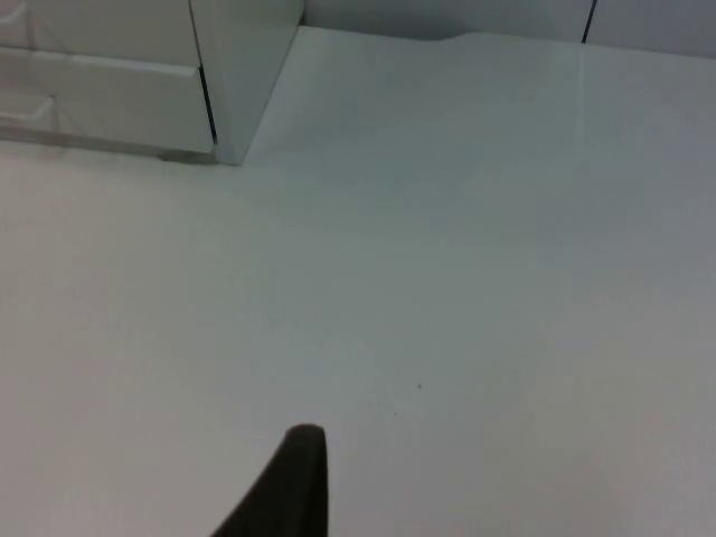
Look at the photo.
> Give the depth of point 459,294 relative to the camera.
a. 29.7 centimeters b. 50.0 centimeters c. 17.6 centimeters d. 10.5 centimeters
b. 50.0 centimeters
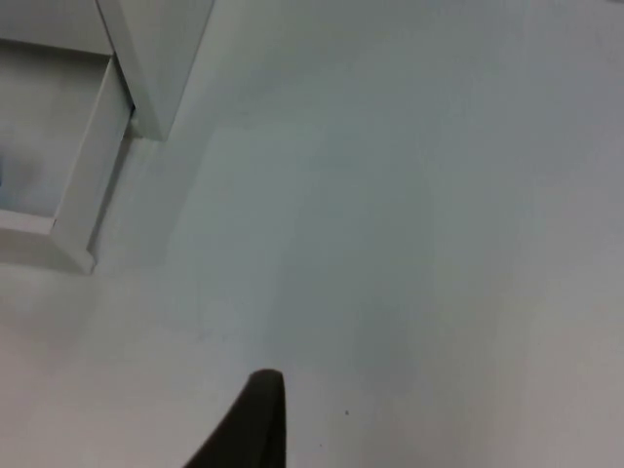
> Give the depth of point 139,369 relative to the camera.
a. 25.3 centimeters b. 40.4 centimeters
b. 40.4 centimeters
